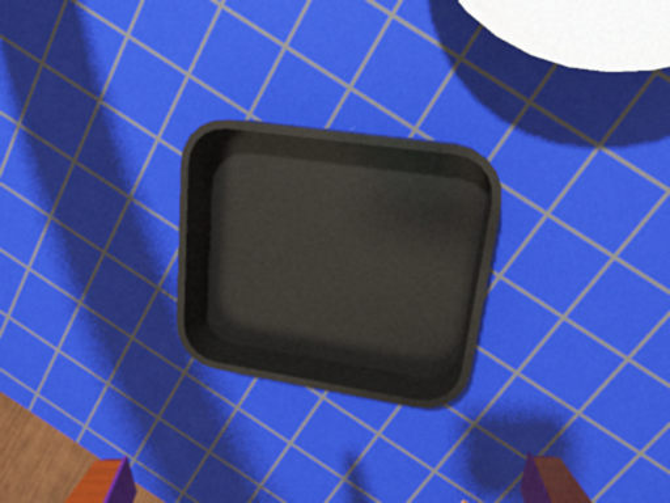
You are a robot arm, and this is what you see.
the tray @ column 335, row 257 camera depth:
29.8 centimetres.
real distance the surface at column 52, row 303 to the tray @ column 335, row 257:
19.4 centimetres.
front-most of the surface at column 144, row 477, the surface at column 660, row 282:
The surface at column 660, row 282.
